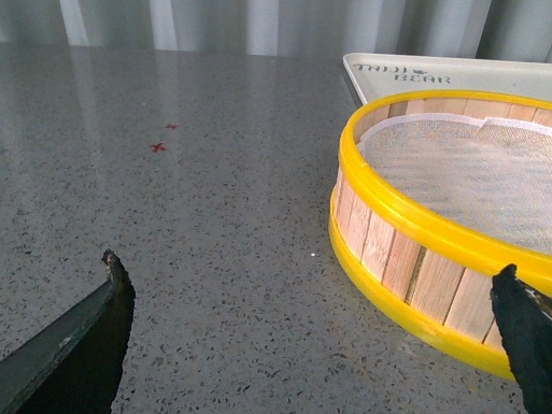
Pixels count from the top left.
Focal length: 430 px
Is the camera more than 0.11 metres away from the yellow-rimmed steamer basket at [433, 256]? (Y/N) Y
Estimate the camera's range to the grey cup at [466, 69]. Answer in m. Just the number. not visible
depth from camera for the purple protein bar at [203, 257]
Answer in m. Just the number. not in frame
